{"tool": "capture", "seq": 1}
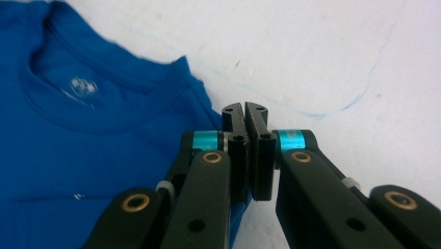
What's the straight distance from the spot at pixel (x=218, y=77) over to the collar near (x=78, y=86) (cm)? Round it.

9

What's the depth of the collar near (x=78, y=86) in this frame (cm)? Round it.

14

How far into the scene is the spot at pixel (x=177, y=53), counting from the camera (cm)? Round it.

16

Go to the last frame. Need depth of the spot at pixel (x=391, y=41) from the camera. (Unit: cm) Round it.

15

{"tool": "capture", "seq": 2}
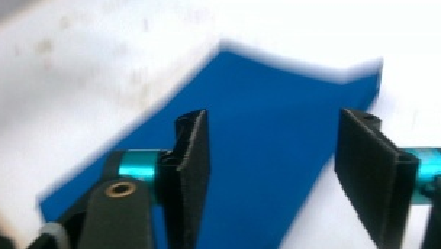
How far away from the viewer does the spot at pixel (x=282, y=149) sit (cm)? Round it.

23

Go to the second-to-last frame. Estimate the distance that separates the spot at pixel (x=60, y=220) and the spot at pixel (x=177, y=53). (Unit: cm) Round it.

12

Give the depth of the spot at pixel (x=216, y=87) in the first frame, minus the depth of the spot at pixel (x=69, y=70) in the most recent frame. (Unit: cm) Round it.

-27

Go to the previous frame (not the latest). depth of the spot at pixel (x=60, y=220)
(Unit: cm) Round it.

11

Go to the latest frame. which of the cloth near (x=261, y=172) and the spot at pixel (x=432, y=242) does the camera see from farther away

cloth near (x=261, y=172)

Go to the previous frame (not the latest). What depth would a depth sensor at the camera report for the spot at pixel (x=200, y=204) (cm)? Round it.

5

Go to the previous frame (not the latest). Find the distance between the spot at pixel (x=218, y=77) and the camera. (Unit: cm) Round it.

14

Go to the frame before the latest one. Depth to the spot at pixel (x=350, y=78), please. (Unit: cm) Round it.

14

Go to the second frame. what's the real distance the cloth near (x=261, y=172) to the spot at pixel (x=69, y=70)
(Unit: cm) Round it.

31

